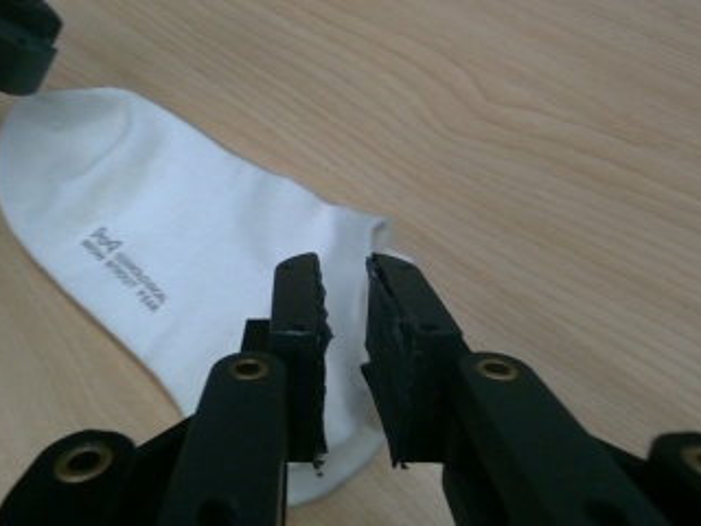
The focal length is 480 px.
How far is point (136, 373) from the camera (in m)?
0.16
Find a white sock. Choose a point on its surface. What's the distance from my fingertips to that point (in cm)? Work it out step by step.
Where the fingertips would meet: pixel (339, 290), depth ≈ 11.2 cm
White sock: pixel (158, 224), depth ≈ 18.4 cm
Forward = object depth - fingertip depth = 18.4 - 11.2 = 7.2 cm
Right of the fingertips ≈ -6.4 cm
Down from the fingertips ≈ -2.1 cm
Total distance = sqrt(forward^2 + right^2 + down^2) = sqrt(7.2^2 + (-6.4)^2 + (-2.1)^2) = 9.9 cm
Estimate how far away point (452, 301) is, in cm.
16.2
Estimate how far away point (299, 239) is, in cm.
17.4
